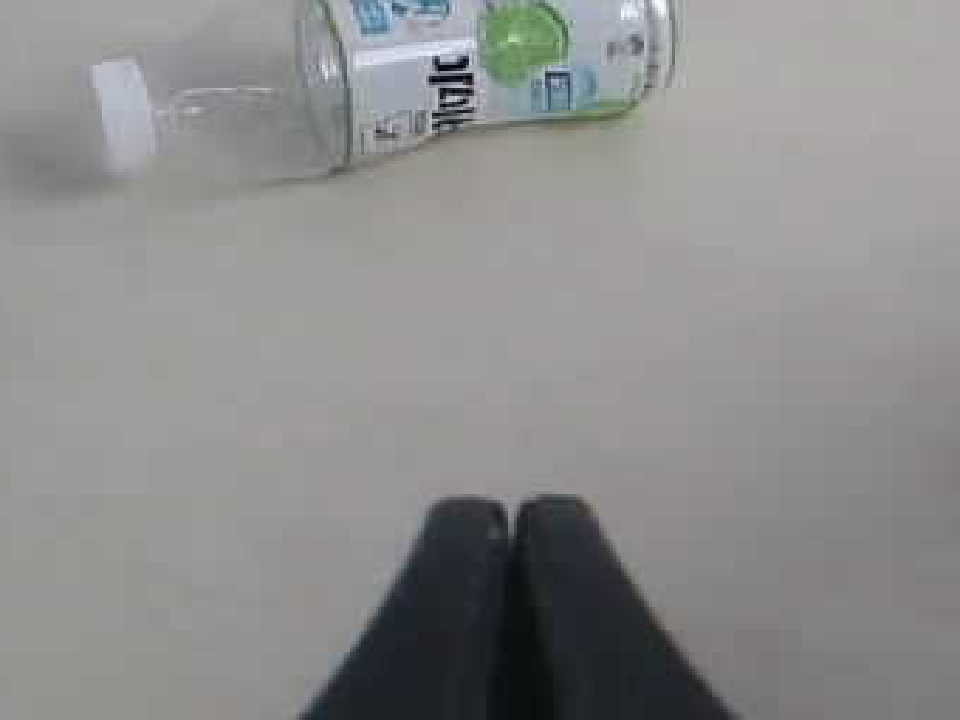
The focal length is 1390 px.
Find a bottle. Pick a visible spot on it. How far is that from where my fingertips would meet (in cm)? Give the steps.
Where the fingertips would meet: pixel (521, 605), depth ~ 12.0 cm
Bottle: pixel (396, 77), depth ~ 49.9 cm
Ahead = object depth - fingertip depth = 49.9 - 12.0 = 37.9 cm
Right of the fingertips ~ -4.0 cm
Down from the fingertips ~ -8.3 cm
Distance = sqrt(ahead**2 + right**2 + down**2) = sqrt(37.9**2 + (-4.0)**2 + (-8.3)**2) = 39.0 cm
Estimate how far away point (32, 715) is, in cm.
37.6
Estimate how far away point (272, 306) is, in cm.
48.5
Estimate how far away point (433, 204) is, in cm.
52.8
